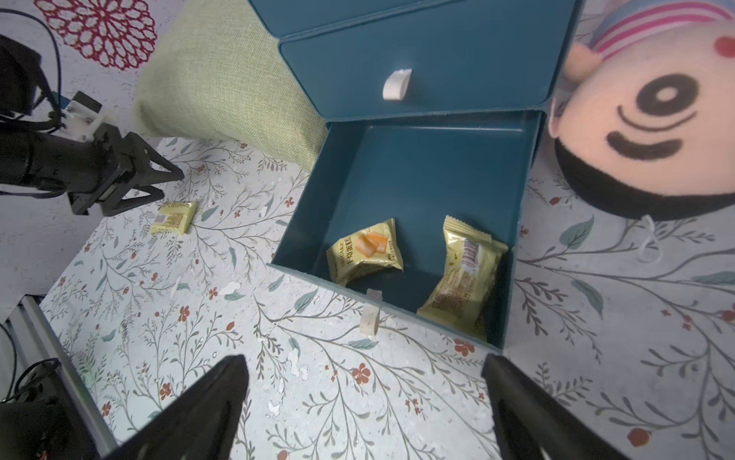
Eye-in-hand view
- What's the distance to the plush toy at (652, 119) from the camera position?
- Roughly 14.2 centimeters.
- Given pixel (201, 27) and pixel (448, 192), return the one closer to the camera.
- Pixel (448, 192), by the look of it.
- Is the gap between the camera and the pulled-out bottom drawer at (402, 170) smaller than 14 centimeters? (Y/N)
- N
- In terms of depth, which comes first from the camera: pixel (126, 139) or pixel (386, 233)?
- Pixel (386, 233) is the nearer one.
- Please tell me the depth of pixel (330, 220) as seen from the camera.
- The depth is 29.1 centimeters.
